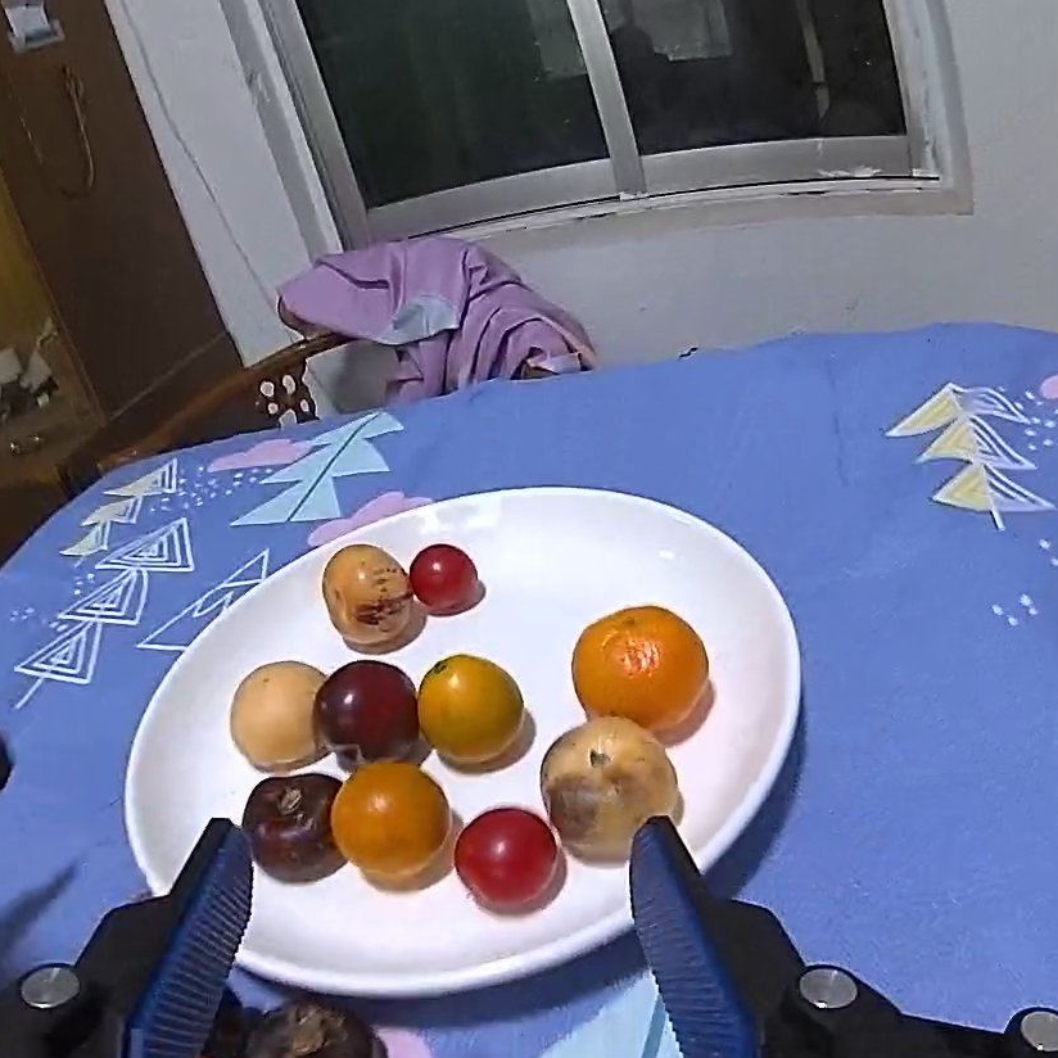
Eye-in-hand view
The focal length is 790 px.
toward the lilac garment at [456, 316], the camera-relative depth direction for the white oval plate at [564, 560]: farther
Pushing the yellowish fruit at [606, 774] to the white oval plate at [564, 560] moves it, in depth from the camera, farther
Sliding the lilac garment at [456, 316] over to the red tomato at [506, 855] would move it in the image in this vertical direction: down.
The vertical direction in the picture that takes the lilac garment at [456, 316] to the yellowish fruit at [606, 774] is down.
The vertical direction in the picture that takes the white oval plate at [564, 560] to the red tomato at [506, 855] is down.
